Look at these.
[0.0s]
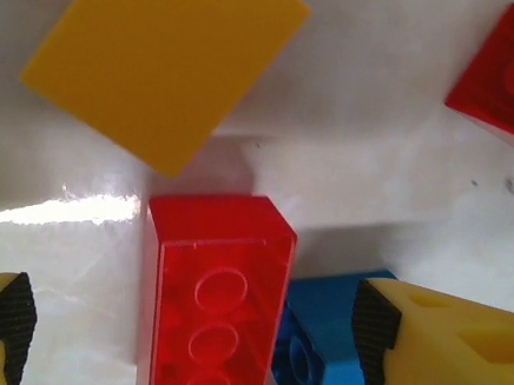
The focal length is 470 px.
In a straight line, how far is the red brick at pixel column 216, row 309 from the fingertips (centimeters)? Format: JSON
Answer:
{"result_cm": 1.8}
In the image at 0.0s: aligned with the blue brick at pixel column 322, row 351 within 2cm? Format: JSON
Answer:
{"result": false}
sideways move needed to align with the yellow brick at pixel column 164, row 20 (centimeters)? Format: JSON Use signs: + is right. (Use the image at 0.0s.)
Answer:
{"right_cm": -0.5}
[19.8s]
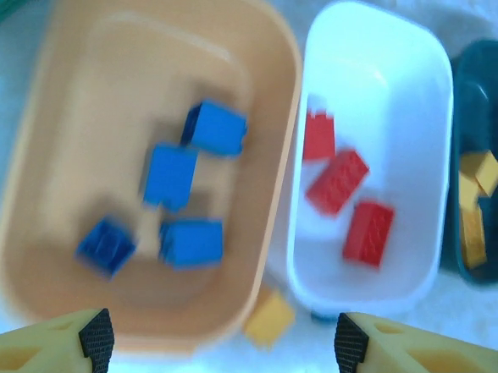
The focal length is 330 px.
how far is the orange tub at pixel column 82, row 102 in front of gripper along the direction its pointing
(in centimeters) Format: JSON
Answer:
{"result_cm": 18.1}
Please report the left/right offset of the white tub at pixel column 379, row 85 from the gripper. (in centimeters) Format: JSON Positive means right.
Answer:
{"right_cm": 15.8}
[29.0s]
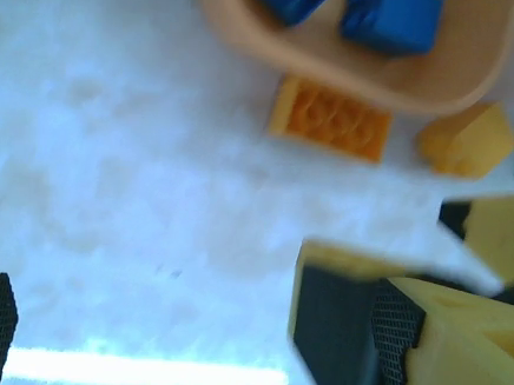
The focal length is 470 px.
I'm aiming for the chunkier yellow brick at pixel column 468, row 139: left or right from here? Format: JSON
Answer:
{"result": "right"}
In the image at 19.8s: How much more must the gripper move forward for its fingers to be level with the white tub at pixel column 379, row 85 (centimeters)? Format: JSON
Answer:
{"result_cm": 28.9}
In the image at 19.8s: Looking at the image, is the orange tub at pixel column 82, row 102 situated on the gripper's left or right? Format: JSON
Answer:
{"result": "left"}
